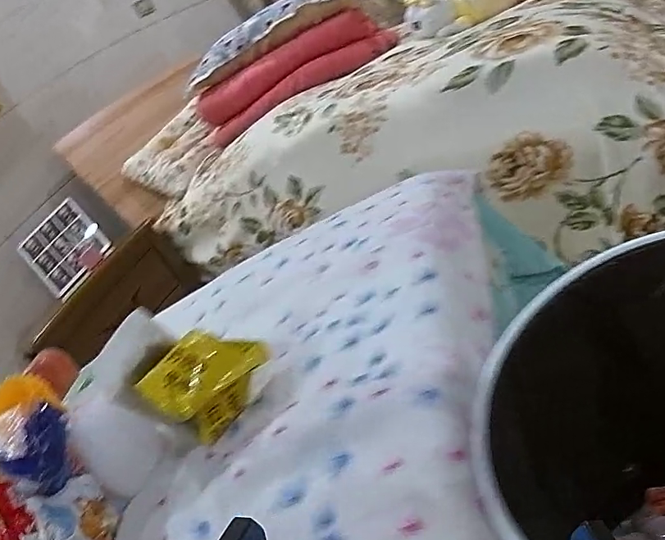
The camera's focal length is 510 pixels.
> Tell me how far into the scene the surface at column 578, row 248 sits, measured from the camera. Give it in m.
0.832 m
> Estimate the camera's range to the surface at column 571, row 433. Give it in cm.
22.7 cm
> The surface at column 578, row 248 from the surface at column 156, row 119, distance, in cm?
159.7 cm
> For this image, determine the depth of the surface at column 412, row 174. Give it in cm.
95.6 cm
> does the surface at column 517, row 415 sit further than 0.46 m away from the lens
no
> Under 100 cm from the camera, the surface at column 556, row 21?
yes
